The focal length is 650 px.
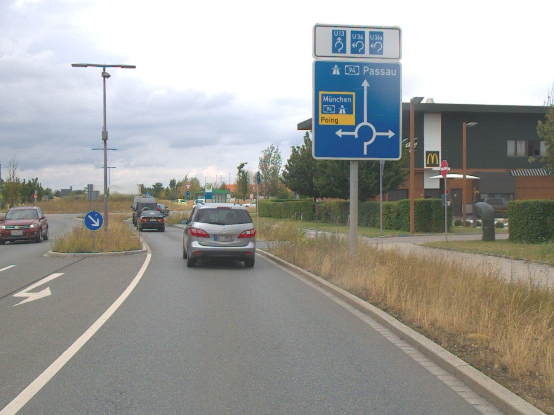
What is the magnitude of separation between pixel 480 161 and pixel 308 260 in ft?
150

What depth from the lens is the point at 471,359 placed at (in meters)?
6.26

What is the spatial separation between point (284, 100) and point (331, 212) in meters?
27.1

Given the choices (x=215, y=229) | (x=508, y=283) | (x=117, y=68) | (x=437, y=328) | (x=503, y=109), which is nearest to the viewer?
(x=437, y=328)

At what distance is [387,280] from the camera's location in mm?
10792

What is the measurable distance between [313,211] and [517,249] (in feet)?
92.7

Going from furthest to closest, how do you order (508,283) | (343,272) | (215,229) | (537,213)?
(537,213) > (215,229) > (343,272) > (508,283)

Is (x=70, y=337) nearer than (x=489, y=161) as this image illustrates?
Yes

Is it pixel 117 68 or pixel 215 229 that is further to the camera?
pixel 117 68

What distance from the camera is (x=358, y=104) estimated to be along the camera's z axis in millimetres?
17740

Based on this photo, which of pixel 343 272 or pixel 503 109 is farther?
pixel 503 109

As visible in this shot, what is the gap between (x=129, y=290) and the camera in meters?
12.1

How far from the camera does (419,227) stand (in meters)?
30.7

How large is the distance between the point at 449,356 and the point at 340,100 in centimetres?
1210

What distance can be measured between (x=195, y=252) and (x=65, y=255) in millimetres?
6058

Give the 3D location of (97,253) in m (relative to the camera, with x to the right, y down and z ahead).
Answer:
(-5.54, 1.35, 19.89)

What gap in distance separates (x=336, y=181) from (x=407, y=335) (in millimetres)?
30754

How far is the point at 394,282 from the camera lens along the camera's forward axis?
1108 cm

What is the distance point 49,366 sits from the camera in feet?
20.7

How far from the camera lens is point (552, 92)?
839 inches

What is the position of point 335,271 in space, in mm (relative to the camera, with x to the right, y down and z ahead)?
(1240, 1312, 13841)

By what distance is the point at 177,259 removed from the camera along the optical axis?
18970mm

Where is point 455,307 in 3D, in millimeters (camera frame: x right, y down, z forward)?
(2247, 1198, 8148)
